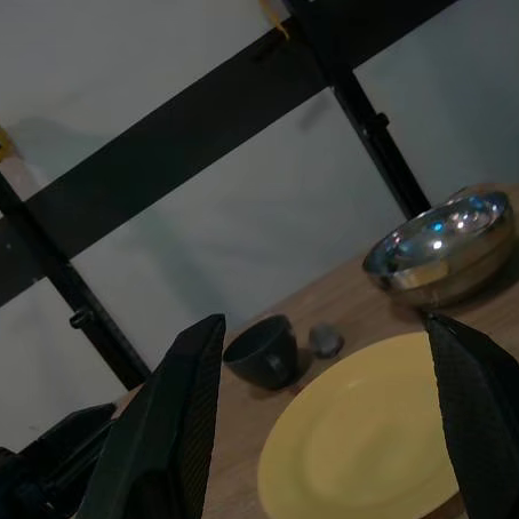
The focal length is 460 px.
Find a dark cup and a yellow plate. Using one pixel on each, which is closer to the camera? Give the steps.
Dark cup: at (261, 357), depth ≈ 51.4 cm
Yellow plate: at (356, 465), depth ≈ 34.3 cm
Depths: 34.3 < 51.4
Answer: yellow plate
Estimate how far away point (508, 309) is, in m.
0.396
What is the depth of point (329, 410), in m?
0.416
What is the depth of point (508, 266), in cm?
46.3
